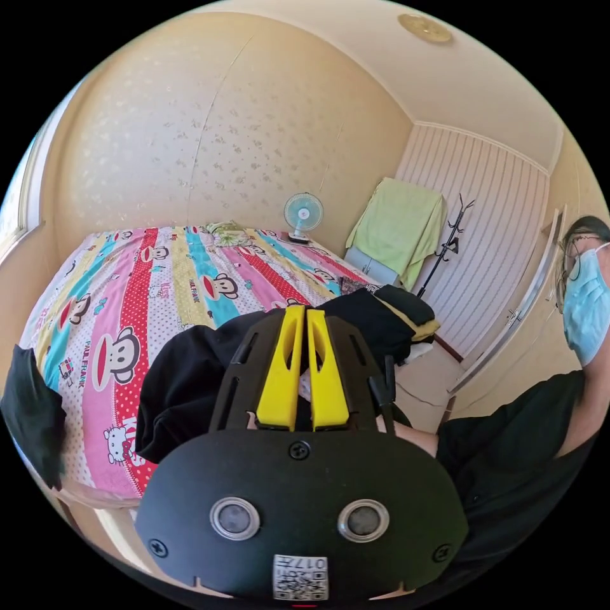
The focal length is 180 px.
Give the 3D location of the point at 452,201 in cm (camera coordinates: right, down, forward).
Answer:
(183.2, -142.0, 154.1)

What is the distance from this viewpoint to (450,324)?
6.535ft

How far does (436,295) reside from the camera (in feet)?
6.83

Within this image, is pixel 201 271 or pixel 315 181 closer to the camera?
pixel 201 271

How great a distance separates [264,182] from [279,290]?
130.7cm

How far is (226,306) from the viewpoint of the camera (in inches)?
25.58

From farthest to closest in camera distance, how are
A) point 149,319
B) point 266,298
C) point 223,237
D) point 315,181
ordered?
point 315,181, point 223,237, point 266,298, point 149,319

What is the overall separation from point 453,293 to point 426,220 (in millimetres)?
1015

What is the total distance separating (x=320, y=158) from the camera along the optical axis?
1.50 m

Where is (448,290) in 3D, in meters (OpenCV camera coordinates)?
(1.872, -0.302, 1.944)

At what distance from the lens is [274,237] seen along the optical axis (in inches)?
64.37

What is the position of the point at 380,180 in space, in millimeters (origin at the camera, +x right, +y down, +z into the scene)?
(1048, -1915, 2027)

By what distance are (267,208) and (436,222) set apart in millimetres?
1962

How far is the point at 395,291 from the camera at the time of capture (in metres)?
0.79

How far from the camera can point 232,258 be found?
1.03 metres

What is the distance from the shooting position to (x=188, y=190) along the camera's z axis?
3.643 feet

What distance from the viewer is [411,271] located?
6.711 ft

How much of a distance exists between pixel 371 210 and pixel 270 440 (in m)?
2.74

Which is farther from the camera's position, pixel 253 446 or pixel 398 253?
pixel 398 253

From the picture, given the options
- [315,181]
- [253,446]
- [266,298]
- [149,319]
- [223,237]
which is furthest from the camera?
[315,181]

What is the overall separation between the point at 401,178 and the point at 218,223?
255.3 centimetres

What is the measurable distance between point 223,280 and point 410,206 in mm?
2272

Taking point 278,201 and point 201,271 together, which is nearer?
point 201,271
